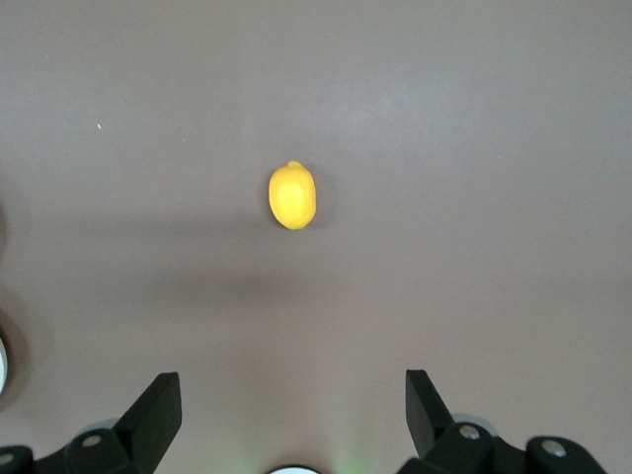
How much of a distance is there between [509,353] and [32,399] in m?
0.771

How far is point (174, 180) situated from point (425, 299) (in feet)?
1.337

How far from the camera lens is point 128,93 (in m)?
0.517

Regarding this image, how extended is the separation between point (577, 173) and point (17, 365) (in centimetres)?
90.0

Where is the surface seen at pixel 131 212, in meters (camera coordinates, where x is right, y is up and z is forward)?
(-0.271, 0.037, 0.551)

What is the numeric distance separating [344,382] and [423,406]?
1.698 feet

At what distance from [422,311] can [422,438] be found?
1.559 feet

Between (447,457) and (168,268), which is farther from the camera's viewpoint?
(168,268)

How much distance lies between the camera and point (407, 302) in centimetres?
57.9

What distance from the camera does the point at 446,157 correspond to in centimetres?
53.3

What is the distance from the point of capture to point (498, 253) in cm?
56.2

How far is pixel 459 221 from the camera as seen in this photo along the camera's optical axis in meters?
0.552

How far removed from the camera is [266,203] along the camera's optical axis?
54.8 centimetres

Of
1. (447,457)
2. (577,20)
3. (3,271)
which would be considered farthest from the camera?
(3,271)

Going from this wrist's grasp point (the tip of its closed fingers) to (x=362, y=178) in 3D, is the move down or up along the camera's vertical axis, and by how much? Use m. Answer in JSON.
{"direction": "up", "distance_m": 0.145}

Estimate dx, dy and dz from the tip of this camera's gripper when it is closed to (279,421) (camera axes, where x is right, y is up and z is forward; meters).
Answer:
(-0.053, -0.240, 0.461)

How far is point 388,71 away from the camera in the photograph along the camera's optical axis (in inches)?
20.06

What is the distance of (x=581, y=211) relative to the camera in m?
0.548

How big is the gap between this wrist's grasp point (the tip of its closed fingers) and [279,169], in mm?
374

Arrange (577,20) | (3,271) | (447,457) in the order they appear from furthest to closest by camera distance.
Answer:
(3,271) → (577,20) → (447,457)

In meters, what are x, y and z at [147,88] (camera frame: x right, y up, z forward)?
(-0.232, 0.204, 0.515)

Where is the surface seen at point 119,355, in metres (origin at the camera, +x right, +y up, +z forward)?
(-0.314, -0.186, 0.600)

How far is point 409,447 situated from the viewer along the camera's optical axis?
635 millimetres

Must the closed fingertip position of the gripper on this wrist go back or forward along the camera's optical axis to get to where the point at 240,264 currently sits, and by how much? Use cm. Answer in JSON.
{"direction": "forward", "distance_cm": 40.4}

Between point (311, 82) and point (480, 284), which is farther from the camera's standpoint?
point (480, 284)

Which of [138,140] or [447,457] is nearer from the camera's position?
[447,457]

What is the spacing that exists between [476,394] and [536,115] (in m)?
0.434
